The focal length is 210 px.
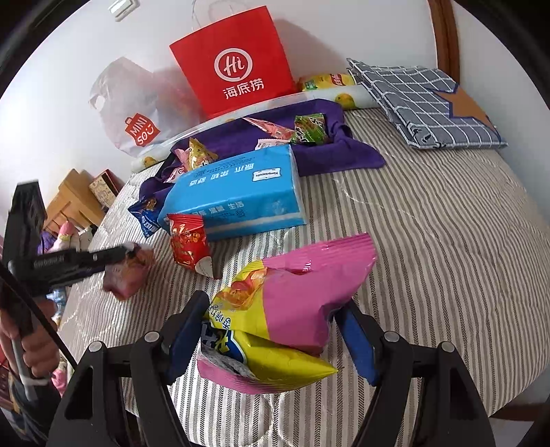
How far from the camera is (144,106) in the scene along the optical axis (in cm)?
38.3

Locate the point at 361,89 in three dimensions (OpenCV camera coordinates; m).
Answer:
(0.182, -0.286, 0.357)

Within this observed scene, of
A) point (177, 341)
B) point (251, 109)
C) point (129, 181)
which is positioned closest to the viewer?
point (177, 341)

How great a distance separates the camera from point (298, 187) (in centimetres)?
20.5

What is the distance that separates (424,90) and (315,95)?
250mm

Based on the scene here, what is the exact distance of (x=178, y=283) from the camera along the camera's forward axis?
8.48 inches

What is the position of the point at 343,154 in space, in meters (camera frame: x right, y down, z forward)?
(0.085, -0.087, 0.248)

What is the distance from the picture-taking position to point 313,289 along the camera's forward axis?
86 millimetres

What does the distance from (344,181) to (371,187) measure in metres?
0.034

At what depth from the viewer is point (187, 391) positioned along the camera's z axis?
0.439 ft

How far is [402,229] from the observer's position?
0.608 feet

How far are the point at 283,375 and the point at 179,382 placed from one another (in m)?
0.143

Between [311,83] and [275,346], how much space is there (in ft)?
1.724

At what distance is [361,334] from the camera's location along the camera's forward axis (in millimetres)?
71

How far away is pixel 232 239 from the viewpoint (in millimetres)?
238

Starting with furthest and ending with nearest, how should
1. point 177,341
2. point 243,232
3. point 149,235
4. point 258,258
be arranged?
point 149,235, point 243,232, point 258,258, point 177,341

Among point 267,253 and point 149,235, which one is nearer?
point 267,253

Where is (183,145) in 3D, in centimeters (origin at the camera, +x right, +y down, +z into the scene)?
(-20.8, -18.3, 43.6)

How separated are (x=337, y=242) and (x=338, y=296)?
0.030m

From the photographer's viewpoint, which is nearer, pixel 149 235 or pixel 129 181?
pixel 149 235

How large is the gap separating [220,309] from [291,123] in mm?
385

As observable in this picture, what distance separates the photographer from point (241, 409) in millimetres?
118

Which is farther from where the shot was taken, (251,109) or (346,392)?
(251,109)
